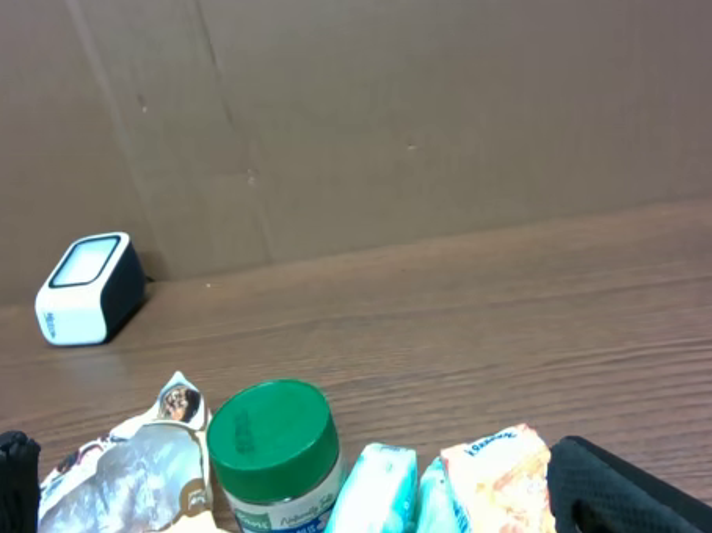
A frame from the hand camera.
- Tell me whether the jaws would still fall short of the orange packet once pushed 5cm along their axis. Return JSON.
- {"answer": true}
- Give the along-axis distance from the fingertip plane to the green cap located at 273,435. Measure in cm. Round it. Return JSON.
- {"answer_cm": 12}
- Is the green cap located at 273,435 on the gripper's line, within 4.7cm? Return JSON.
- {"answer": false}
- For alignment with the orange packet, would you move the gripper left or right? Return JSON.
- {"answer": "right"}
